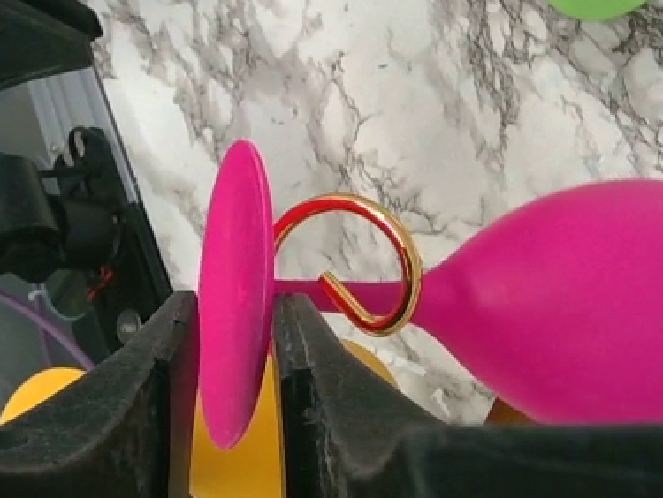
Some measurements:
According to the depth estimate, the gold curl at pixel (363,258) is 473 mm from the camera.
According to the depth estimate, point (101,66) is 628 mm from the camera.
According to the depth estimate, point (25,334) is 666 mm from the camera.
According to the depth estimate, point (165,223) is 574 mm from the camera.
